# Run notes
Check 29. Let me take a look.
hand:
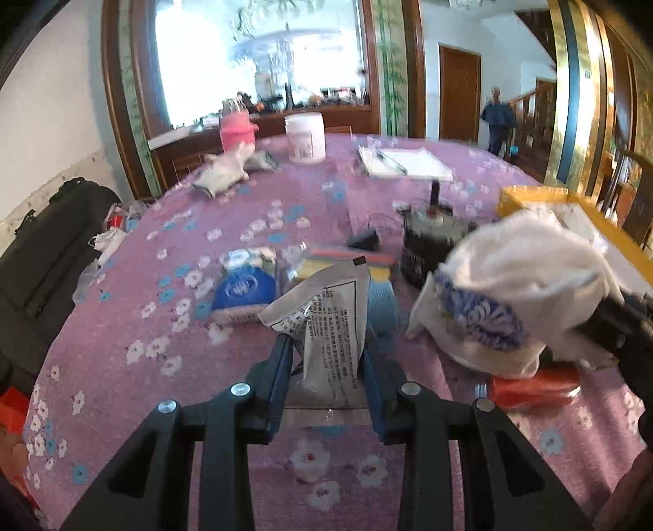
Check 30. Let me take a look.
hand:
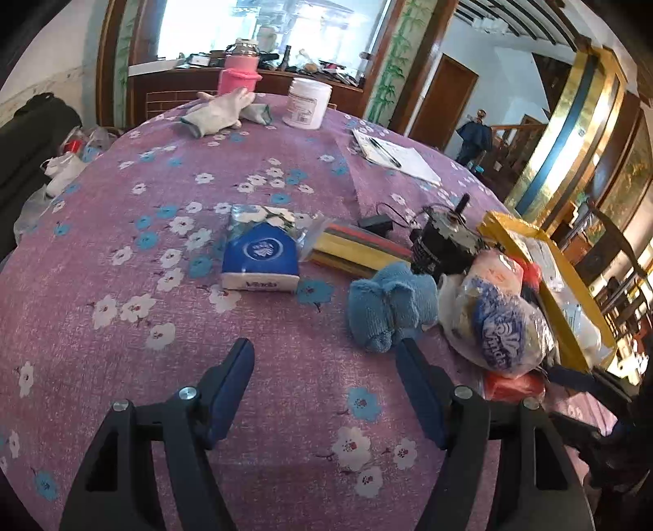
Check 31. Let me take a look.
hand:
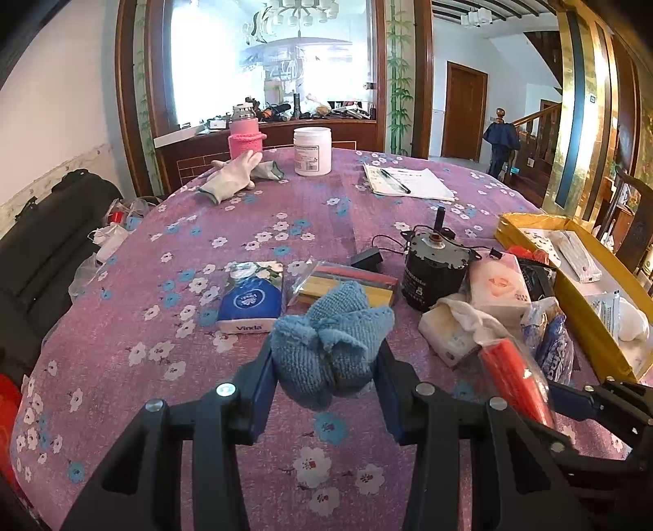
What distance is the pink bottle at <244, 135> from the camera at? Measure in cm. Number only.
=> 47.8
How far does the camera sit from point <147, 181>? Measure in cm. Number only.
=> 125.9
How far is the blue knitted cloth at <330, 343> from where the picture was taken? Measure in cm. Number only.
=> 9.2
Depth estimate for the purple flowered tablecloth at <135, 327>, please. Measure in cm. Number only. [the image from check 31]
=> 19.9
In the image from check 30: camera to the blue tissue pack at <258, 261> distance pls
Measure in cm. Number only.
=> 15.8
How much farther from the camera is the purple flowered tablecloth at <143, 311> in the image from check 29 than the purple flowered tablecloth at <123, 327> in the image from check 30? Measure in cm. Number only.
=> 9.2
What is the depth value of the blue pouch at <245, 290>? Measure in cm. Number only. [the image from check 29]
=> 19.0
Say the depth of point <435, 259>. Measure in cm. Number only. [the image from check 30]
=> 20.6
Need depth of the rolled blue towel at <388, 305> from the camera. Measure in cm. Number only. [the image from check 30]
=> 14.7
